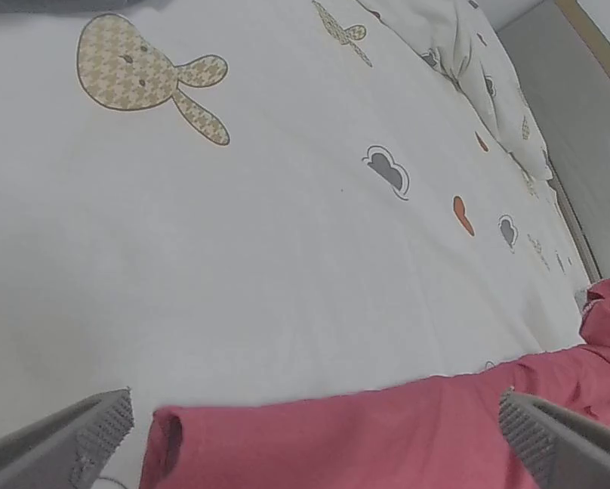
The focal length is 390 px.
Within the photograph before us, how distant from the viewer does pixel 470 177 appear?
1.492 feet

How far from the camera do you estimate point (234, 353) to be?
142 millimetres

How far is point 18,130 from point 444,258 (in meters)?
0.29

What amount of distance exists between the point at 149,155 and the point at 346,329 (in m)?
0.12

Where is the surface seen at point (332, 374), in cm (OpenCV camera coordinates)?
(1.2, 5.9, 17.3)

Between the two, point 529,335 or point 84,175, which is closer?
point 84,175

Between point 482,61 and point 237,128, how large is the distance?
0.58m

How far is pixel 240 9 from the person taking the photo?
23.9 cm

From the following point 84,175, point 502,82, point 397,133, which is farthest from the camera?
point 502,82

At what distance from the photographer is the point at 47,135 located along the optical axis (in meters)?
0.12

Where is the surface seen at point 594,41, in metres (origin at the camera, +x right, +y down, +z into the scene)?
(0.994, -0.671, 1.034)

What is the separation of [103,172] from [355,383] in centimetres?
14.2

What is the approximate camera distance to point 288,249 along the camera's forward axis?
184mm

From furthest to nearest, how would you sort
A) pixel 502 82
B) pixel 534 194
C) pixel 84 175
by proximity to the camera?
1. pixel 534 194
2. pixel 502 82
3. pixel 84 175

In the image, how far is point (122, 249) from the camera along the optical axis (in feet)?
0.41

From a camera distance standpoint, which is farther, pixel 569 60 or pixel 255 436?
pixel 569 60

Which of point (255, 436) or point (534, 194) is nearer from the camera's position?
point (255, 436)

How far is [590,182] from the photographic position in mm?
1012

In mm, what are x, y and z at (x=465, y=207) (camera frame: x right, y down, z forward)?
(169, -37, 394)

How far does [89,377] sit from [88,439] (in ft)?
0.10

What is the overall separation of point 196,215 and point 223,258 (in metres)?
0.02

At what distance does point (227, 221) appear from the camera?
0.17 meters

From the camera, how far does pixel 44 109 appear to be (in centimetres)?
11.9
